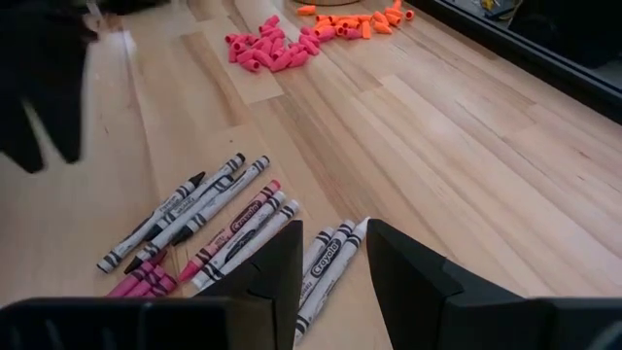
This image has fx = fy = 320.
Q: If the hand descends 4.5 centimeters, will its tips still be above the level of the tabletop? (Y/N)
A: Y
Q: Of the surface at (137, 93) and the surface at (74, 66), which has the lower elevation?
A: surface at (137, 93)
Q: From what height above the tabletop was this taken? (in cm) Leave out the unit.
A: 18.4
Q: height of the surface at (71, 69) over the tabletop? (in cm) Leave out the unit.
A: 8.7
